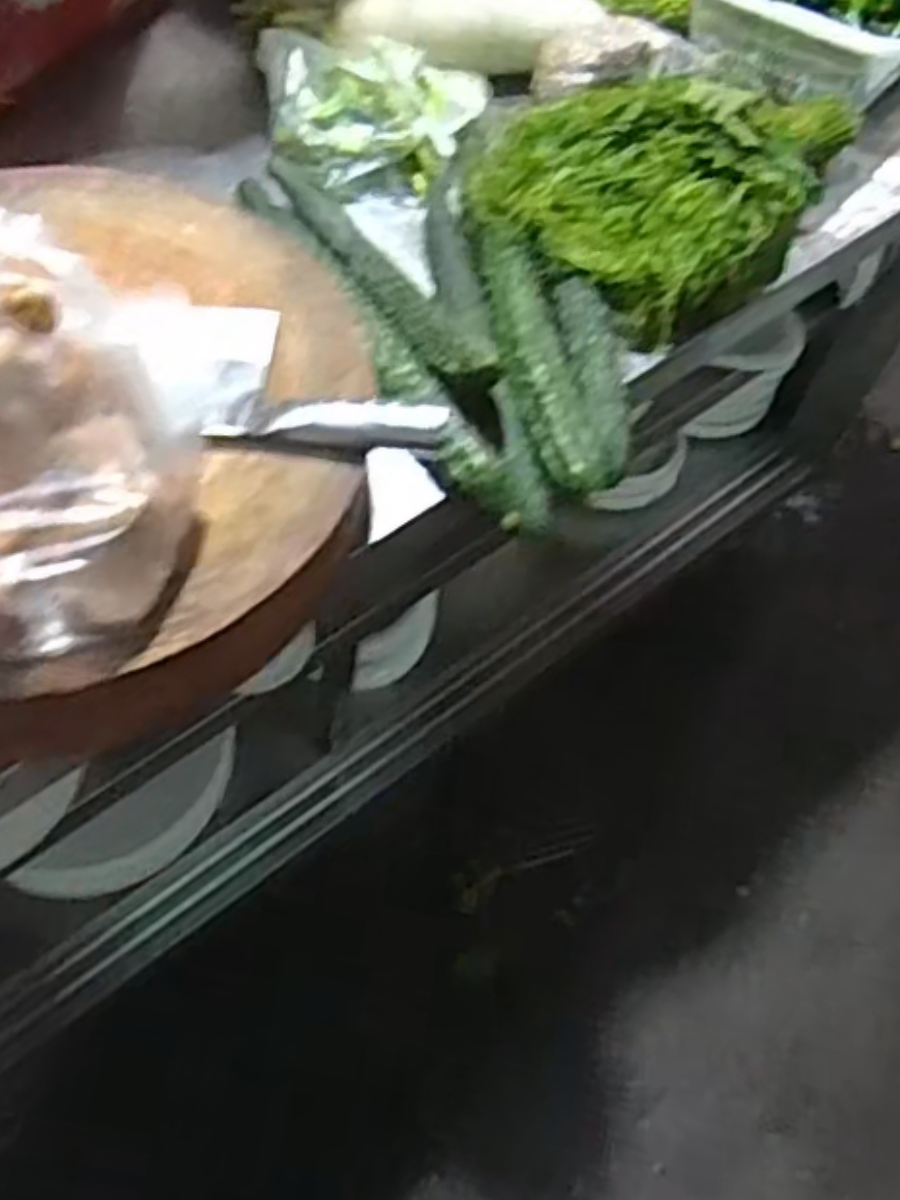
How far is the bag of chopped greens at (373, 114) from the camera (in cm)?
93.7
